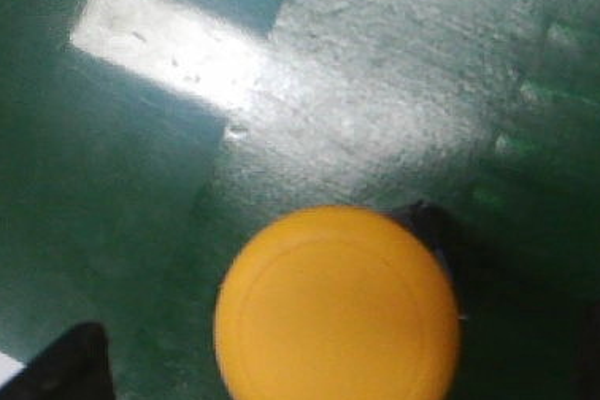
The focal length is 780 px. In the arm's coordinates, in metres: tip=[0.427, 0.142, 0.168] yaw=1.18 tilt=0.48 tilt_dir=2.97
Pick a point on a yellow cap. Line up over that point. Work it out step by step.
Yellow cap: at (337, 330)
Where the gripper would land: (356, 375)
Gap right in the image ~ -0.001 m
Gap up in the image ~ 0.007 m
Image right, in the arm's axes = (cos(yaw), sin(yaw)) = (cos(1.18), sin(1.18)) = (0.381, 0.925)
Image up, in the arm's axes = (-sin(yaw), cos(yaw)) = (-0.925, 0.381)
Move = gap right * image right + gap up * image up = -0.001 * (0.381, 0.925) + 0.007 * (-0.925, 0.381) = (-0.007, 0.002) m
Goal = tip + move = (0.427, 0.142) + (-0.007, 0.002) = (0.420, 0.144) m
Length of the move = sqrt((-0.007)**2 + 0.002**2) = 0.007 m
Already lined up (within 0.02 m)? 0.007 < 0.02, so yes
